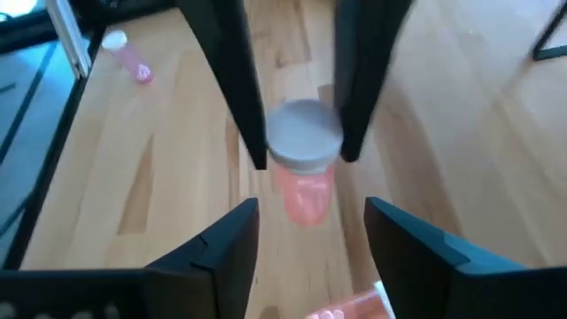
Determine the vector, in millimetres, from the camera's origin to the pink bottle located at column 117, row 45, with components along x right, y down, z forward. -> (-193, -128, 319)
